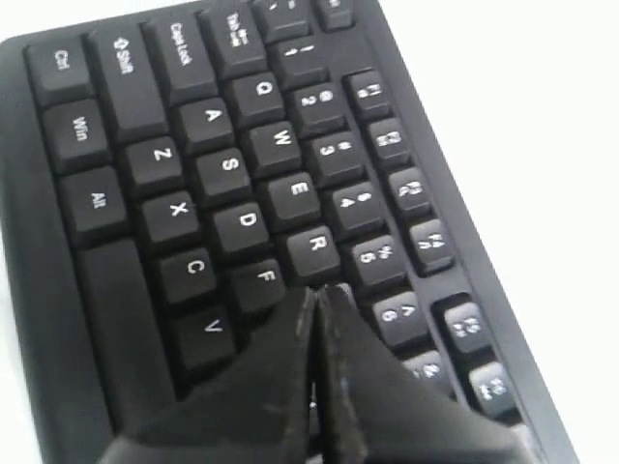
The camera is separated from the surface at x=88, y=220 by 5.5 in.
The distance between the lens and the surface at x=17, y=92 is 6.0 in.
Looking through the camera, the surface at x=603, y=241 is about 7.4 in away.
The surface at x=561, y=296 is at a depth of 7.0 in.
